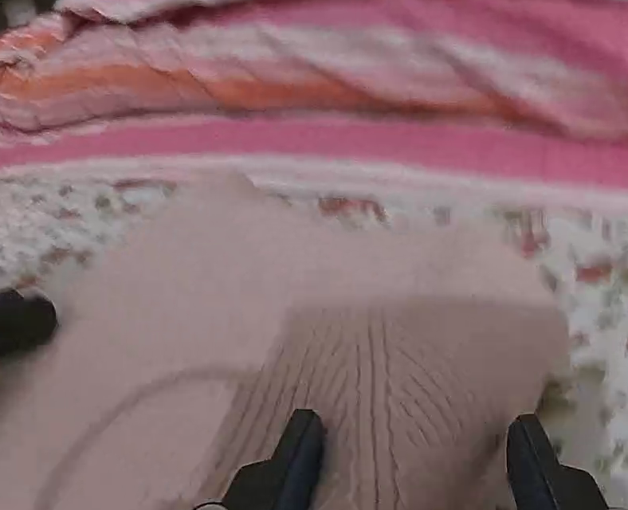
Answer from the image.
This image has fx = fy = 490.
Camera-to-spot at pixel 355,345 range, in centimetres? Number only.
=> 15.2
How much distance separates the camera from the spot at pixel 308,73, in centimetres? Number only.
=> 40.1
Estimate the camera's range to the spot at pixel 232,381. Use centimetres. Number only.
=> 15.8
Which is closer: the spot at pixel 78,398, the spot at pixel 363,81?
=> spot at pixel 78,398
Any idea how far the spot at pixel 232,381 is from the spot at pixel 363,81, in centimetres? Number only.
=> 29.6
